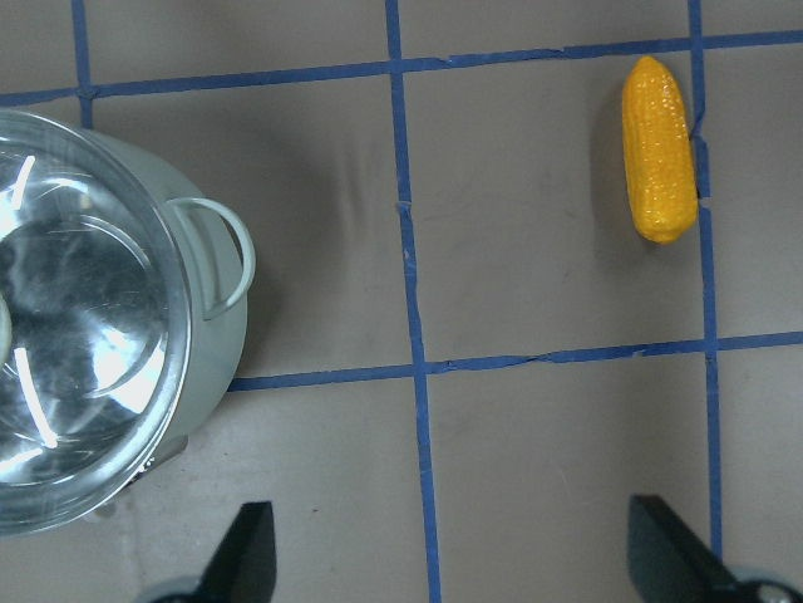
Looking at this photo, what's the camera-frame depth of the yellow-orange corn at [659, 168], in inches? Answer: 16.7 inches
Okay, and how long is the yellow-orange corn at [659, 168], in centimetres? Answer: 14.0 centimetres
